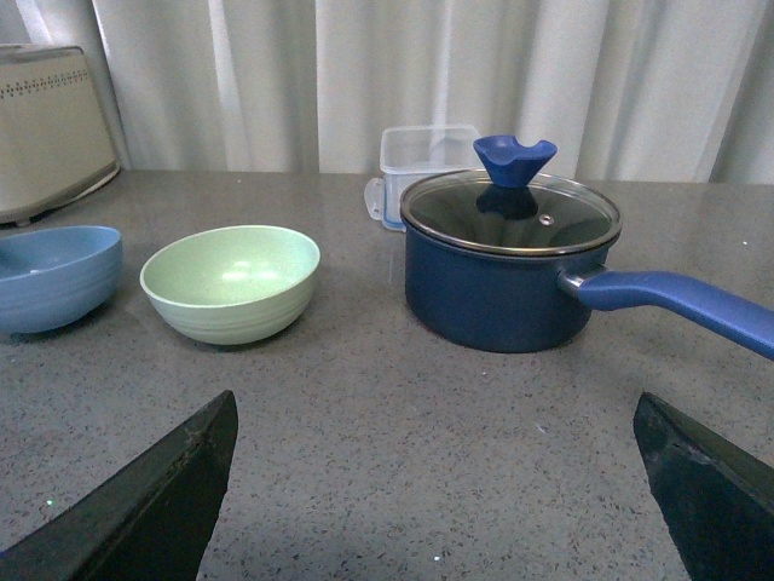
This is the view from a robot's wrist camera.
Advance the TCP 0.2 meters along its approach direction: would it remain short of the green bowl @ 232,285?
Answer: Yes
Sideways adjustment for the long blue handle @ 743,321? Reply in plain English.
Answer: Probably 0.167 meters to the right.
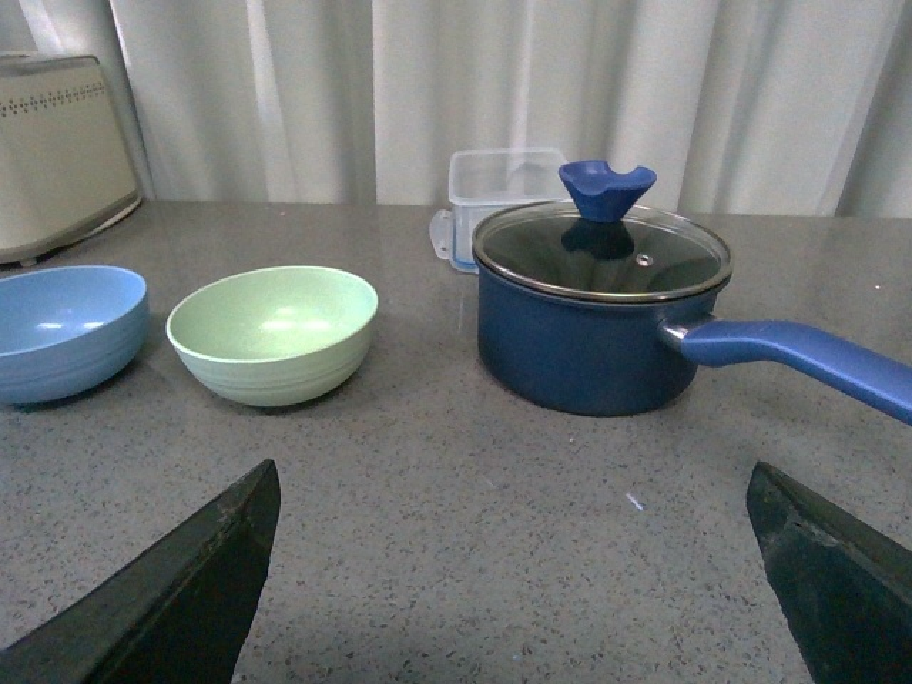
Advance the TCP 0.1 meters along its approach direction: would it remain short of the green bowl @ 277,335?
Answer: Yes
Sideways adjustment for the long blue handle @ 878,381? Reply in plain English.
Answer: Probably 0.168 meters to the right.
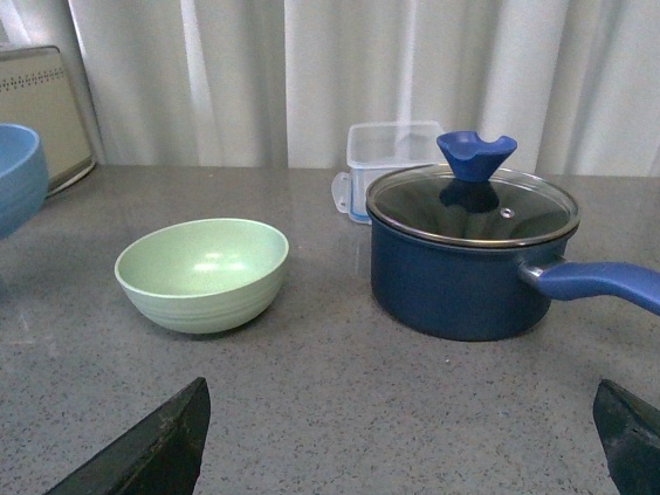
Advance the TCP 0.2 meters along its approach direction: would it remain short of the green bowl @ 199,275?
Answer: Yes
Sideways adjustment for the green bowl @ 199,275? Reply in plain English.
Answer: Probably 0.153 meters to the left.
